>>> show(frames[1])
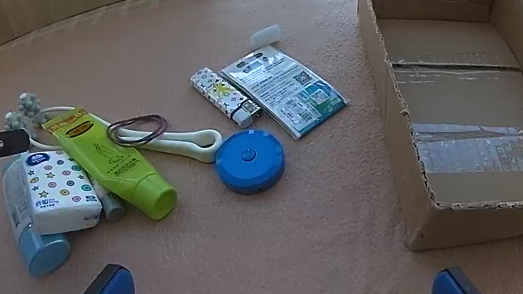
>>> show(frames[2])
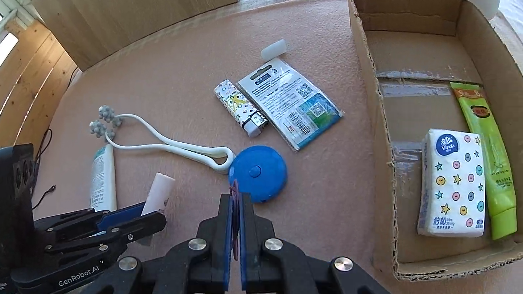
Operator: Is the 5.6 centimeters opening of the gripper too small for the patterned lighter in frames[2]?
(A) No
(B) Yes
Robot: (A) No
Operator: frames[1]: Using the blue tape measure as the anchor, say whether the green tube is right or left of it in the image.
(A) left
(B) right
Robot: (A) left
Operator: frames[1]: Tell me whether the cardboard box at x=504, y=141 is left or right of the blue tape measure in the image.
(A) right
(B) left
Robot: (A) right
